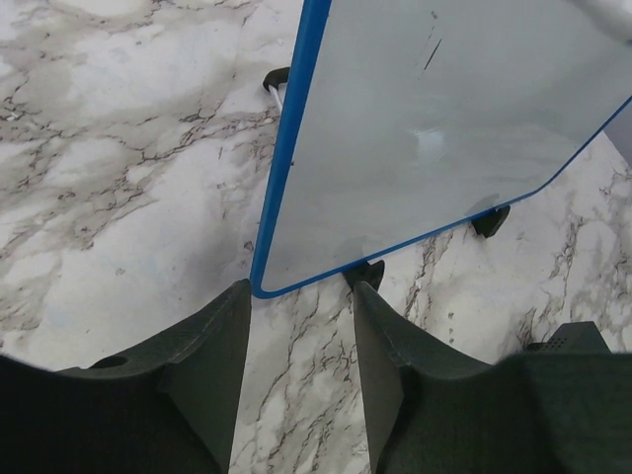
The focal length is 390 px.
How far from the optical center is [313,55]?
0.357 feet

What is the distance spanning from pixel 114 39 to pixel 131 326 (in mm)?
181

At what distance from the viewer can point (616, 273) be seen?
0.418 meters

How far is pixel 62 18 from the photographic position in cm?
23.4

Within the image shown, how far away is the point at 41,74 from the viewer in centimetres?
22.1

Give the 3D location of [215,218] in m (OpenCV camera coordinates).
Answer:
(-0.065, -0.014, 0.242)

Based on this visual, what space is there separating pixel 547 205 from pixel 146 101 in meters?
0.380

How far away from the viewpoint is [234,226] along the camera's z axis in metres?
0.246

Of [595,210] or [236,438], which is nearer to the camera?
[236,438]

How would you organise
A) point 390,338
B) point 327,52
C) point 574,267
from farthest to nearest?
point 574,267 > point 327,52 > point 390,338

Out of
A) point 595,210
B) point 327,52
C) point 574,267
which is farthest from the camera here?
point 595,210

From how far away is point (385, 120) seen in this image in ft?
0.493

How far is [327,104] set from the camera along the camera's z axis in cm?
12.6

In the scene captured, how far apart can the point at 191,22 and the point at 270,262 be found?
196 mm

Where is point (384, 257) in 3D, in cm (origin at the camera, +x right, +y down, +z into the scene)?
(4.9, 1.2, 28.9)

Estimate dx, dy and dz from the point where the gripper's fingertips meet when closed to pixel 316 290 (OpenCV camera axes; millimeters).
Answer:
(5, 14, 110)

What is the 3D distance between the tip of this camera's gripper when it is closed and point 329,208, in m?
0.047

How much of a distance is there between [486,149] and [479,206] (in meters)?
0.085

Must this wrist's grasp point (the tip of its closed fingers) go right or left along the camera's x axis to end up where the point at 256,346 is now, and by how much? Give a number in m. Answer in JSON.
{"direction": "left", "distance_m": 0.031}

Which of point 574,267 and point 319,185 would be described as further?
point 574,267

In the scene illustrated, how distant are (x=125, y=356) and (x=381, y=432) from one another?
5.6 centimetres

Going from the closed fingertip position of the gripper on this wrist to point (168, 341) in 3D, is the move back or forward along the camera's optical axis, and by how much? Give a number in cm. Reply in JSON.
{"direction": "back", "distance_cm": 6.1}

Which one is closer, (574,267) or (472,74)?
(472,74)

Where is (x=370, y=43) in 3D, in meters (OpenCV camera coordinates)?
(0.016, -0.060, 0.116)

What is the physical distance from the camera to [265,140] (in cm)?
27.2

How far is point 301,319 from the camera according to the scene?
0.249 meters

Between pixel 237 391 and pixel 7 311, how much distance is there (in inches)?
5.58
